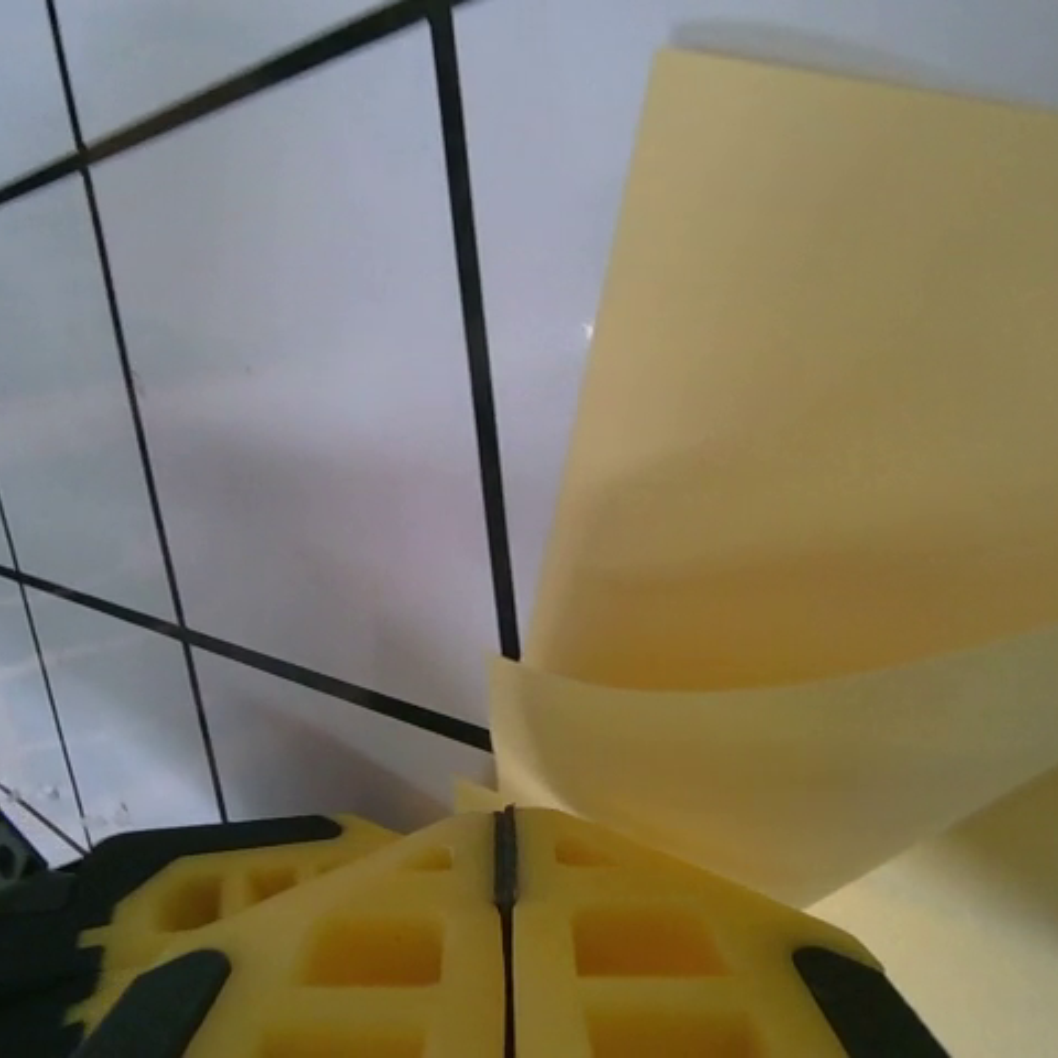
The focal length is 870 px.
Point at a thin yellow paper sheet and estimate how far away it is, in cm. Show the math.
Location: (882, 439)
Endpoints: (807, 898), (939, 95)
Apparent size = √((939 − 807)² + (898 − 95)²) = 814 px
Actual size ≈ 8.4 cm
Depth = focal length × actual size ÷ apparent size = 870 × 8.4 ÷ 814 = 9.0 cm
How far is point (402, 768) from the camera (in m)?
0.15
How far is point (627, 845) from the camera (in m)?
0.08
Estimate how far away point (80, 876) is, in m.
0.13
